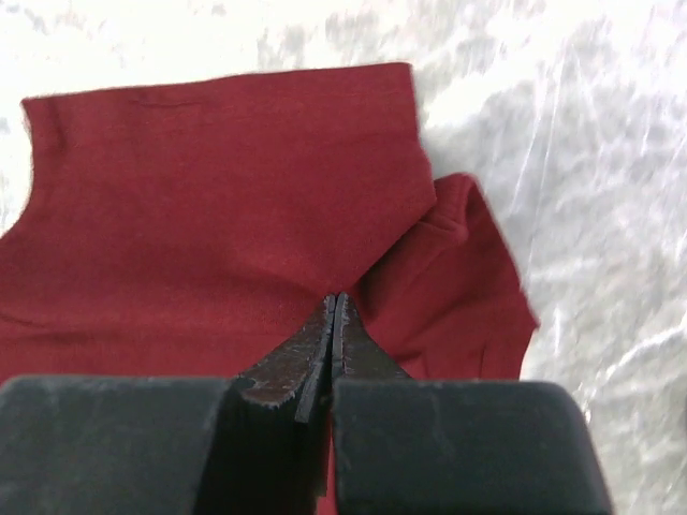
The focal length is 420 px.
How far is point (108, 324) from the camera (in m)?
0.215
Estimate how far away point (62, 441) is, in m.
0.031
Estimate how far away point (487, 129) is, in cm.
21.9
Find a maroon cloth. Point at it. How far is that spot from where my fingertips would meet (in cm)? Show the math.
Where the fingertips would meet: at (337, 307), depth ≈ 14.9 cm
Maroon cloth: at (196, 214), depth ≈ 21.1 cm
Forward = object depth - fingertip depth = 21.1 - 14.9 = 6.2 cm
Right of the fingertips ≈ -7.3 cm
Down from the fingertips ≈ -3.9 cm
Total distance = √(forward² + right² + down²) = √(6.2² + (-7.3)² + (-3.9)²) = 10.3 cm
